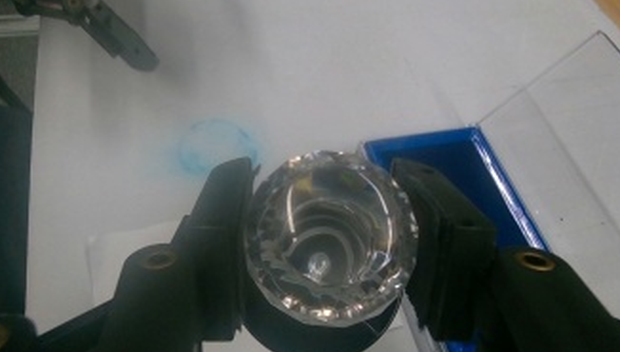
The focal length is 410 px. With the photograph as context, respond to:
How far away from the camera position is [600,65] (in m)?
0.227

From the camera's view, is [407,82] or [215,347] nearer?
[215,347]

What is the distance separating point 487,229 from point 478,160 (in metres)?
0.208

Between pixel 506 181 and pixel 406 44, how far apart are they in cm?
13.9

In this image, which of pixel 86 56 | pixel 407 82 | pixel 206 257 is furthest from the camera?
pixel 407 82

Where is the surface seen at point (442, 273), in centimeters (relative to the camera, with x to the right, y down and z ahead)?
(2.5, 1.8, 7.9)

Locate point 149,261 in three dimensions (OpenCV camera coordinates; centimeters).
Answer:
(-2.8, 1.5, 7.1)

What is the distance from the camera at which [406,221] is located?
0.276 feet

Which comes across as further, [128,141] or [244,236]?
[128,141]

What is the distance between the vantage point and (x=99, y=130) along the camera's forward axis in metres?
0.245

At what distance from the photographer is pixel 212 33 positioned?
0.993 ft

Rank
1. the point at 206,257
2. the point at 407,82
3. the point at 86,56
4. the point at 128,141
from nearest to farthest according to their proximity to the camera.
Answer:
the point at 206,257, the point at 128,141, the point at 86,56, the point at 407,82

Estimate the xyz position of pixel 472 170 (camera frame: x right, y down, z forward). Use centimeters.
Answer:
(10.1, -0.4, 26.4)

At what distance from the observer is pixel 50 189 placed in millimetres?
220

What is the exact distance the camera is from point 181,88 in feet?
0.893

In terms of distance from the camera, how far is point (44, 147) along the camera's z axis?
0.762ft

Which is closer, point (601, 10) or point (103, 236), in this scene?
point (103, 236)

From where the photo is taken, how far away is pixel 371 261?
8.2 centimetres

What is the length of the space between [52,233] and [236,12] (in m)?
0.207

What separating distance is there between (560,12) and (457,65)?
0.151 meters

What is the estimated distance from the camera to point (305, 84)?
294mm

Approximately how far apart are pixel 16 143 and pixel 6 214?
2.03 inches

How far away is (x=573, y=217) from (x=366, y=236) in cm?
25.3
